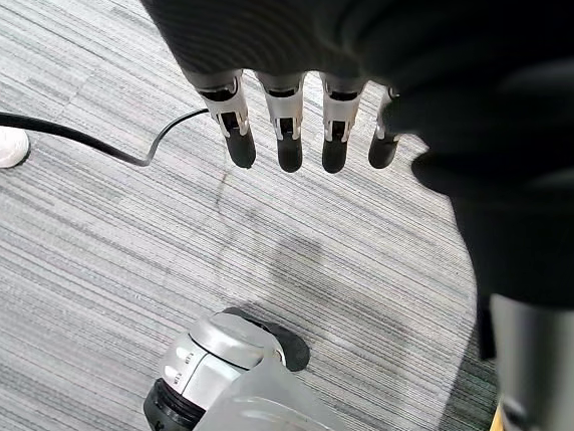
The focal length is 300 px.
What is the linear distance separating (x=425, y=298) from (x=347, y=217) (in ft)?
0.769

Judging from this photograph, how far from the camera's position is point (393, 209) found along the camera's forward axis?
0.645 meters

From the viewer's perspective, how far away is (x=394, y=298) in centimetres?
60.3

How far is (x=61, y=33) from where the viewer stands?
63.2 cm

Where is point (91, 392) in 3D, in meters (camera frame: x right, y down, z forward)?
(-0.318, 0.289, 0.511)

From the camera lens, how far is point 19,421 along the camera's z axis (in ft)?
1.607

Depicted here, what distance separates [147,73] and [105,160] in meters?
0.195

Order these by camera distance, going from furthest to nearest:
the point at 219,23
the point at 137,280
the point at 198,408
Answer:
the point at 137,280 → the point at 198,408 → the point at 219,23

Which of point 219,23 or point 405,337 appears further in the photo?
point 405,337

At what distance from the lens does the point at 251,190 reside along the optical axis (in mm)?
615

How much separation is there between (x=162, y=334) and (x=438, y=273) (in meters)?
0.553

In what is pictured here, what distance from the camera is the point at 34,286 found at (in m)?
0.533

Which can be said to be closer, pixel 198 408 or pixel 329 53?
pixel 329 53

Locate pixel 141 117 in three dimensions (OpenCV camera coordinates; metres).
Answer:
(-0.281, -0.191, 0.617)

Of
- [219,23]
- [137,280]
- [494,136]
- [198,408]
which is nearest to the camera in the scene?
[494,136]

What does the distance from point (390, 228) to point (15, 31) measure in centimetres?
84.1

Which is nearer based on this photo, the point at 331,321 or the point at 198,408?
the point at 198,408

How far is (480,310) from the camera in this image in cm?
7.1

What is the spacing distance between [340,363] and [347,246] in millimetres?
223

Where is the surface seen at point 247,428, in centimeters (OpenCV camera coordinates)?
(-2.0, 10.7, 15.2)

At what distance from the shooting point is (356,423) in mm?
546

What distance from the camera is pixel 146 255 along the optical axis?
565mm

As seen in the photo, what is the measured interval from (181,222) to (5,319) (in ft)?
1.021
